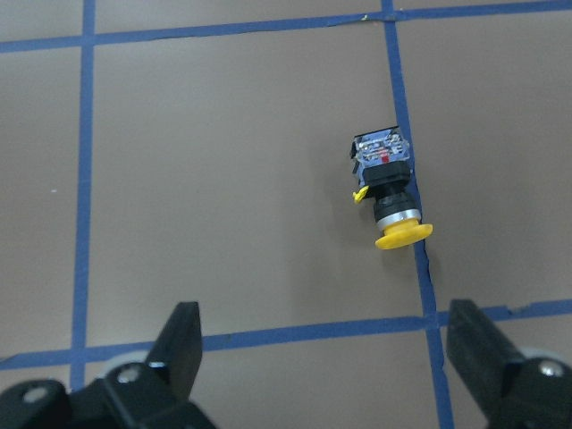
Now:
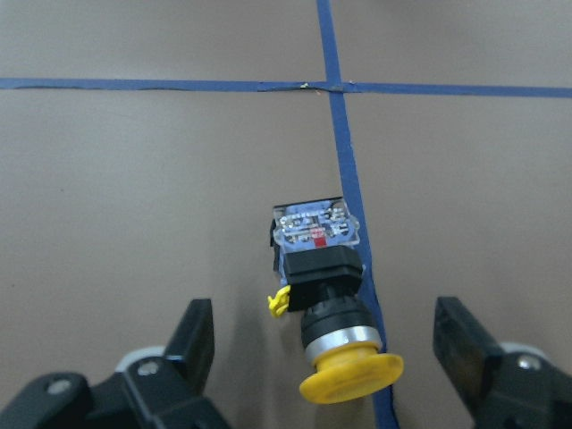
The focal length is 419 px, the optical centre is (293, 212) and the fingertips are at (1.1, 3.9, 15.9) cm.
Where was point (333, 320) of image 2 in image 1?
[393, 207]
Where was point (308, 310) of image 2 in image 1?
[379, 200]
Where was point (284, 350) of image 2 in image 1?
[362, 219]
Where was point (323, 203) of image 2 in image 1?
[386, 131]
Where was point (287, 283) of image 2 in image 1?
[365, 185]
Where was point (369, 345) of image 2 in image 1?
[414, 219]
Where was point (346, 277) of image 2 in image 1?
[401, 181]
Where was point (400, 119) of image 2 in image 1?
[442, 43]
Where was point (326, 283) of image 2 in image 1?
[389, 184]
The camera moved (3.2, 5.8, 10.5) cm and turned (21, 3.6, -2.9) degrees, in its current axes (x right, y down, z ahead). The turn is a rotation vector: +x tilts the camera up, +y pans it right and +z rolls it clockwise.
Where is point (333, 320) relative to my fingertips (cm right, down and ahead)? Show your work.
Same point in image 1: (393, 207)
Lens distortion: small
With the camera's turn undone = (393, 207) rotated by (-21, -3.6, 2.9) degrees = (367, 371)
Parallax in y = 371 - 320 = 51 px
Pixels from centre = 371 - 212 = 159 px
Depth = (focal length * move down - pixels from centre * move ahead) / parallax = (419 * 5.8 - 159 * 10.5) / 51 = (2430.2 - 1669.5) / 51 = 760.7 / 51 = 14.9 cm
Right of the camera = (x - centre x) * depth / focal length = (333 - 293) * 14.9 / 419 = 1.4 cm
Down from the camera = (y - centre y) * depth / focal length = (320 - 212) * 14.9 / 419 = 3.8 cm
Offset = (right, down, depth) - fingertips = (1.4, 3.8, 14.9) - (1.1, 3.9, 15.9) = (0.3, -0.1, -1.0) cm
If I closed now, would that point be between the fingertips? yes
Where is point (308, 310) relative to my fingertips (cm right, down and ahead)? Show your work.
Same point in image 1: (379, 200)
Lens distortion: small
With the camera's turn undone = (379, 200) rotated by (-21, -3.6, 2.9) degrees = (352, 362)
Parallax in y = 362 - 310 = 52 px
Pixels from centre = 362 - 212 = 150 px
Depth = (focal length * move down - pixels from centre * move ahead) / parallax = (419 * 5.8 - 150 * 10.5) / 52 = (2430.2 - 1575) / 52 = 855.2 / 52 = 16.4 cm
Right of the camera = (x - centre x) * depth / focal length = (308 - 293) * 16.4 / 419 = 0.6 cm
Down from the camera = (y - centre y) * depth / focal length = (310 - 212) * 16.4 / 419 = 3.8 cm
Offset = (right, down, depth) - fingertips = (0.6, 3.8, 16.4) - (1.1, 3.9, 15.9) = (-0.5, -0.1, 0.5) cm
If I closed now, would that point be between the fingertips? yes
